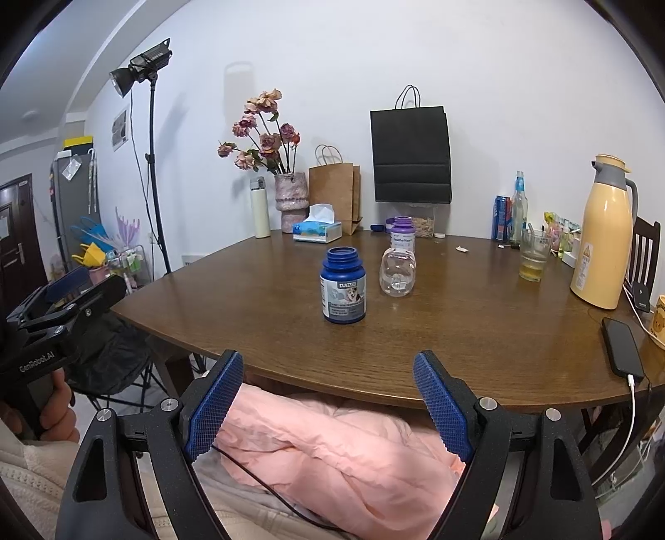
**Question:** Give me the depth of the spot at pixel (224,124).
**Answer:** 101.9cm

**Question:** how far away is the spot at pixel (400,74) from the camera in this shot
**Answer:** 68.5cm

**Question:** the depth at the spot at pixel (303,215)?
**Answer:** 98.1cm

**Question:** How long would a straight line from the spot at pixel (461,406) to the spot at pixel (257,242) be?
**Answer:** 87.7cm

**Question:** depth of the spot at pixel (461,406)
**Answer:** 6.9cm

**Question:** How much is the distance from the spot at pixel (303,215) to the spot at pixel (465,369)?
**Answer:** 85.6cm

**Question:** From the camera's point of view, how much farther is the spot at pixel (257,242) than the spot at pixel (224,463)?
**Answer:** 61.9cm

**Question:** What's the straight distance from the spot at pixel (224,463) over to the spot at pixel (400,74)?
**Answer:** 116.7cm

